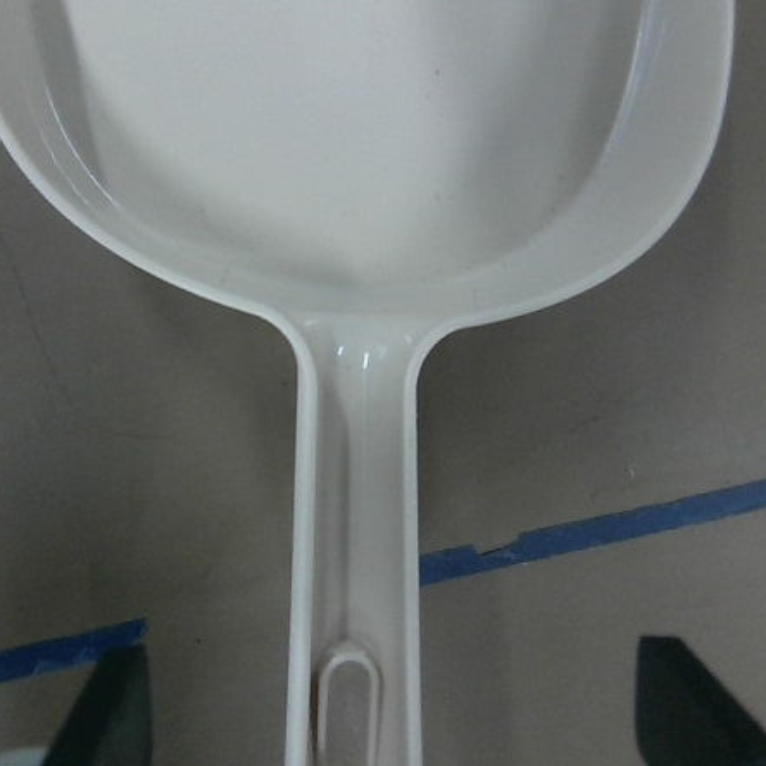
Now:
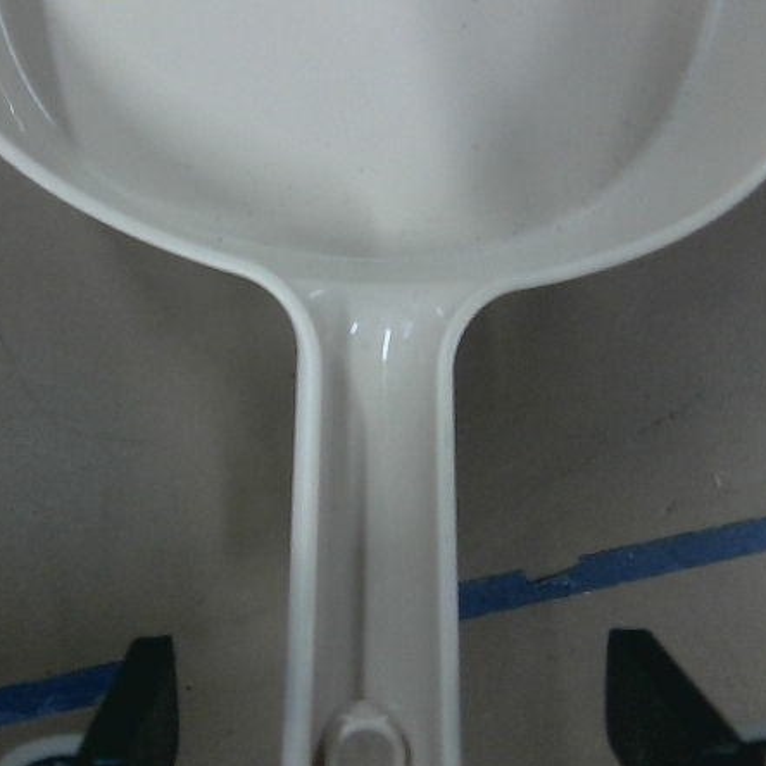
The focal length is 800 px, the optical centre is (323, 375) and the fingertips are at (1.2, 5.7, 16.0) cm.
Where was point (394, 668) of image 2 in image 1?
[369, 616]
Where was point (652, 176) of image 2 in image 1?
[578, 226]
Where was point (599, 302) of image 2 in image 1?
[538, 322]
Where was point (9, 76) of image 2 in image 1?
[52, 132]
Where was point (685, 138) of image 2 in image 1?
[605, 196]
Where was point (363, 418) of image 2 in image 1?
[347, 426]
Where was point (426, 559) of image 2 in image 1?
[394, 535]
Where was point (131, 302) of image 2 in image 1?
[152, 322]
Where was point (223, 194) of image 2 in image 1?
[230, 234]
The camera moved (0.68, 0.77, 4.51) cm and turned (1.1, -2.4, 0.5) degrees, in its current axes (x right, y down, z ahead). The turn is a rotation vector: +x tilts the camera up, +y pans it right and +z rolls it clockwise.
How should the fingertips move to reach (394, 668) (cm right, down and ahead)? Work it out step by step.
In image 1: (369, 616)
Lens distortion: small
Without the rotation = (369, 616) rotated by (-1.1, 2.4, -0.5) degrees = (405, 633)
Parallax in y = 633 - 668 = -35 px
Pixels from centre = 633 - 375 = 258 px
Depth = (focal length * move down - pixels from centre * move ahead) / parallax = (800 * 0.77 - 258 * 4.51) / (-35) = (616 - 1163.58) / (-35) = -547.58 / (-35) = 15.6 cm
Right of the camera = (x - centre x) * depth / focal length = (394 - 323) * 15.6 / 800 = 1.4 cm
Down from the camera = (y - centre y) * depth / focal length = (668 - 375) * 15.6 / 800 = 5.7 cm
Offset = (right, down, depth) - fingertips = (1.4, 5.7, 15.6) - (1.2, 5.7, 16.0) = (0.2, 0.0, -0.4) cm
Would the fingertips close on that exact spot? yes
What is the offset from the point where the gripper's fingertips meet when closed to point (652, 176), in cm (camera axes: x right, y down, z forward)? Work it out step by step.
In image 1: (578, 226)
Lens distortion: small
Without the rotation = (578, 226) rotated by (-1.1, 2.4, -0.5) degrees = (613, 237)
Parallax in y = 237 - 176 = 61 px
Pixels from centre = 237 - 375 = -138 px
Depth = (focal length * move down - pixels from centre * move ahead) / parallax = (800 * 0.77 - (-138) * 4.51) / 61 = (616 - (-622.38)) / 61 = 1238.38 / 61 = 20.3 cm
Right of the camera = (x - centre x) * depth / focal length = (652 - 323) * 20.3 / 800 = 8.3 cm
Down from the camera = (y - centre y) * depth / focal length = (176 - 375) * 20.3 / 800 = -5.0 cm
Offset = (right, down, depth) - fingertips = (8.3, -5.0, 20.3) - (1.2, 5.7, 16.0) = (7.1, -10.7, 4.3) cm
Would the fingertips close on that exact spot? no
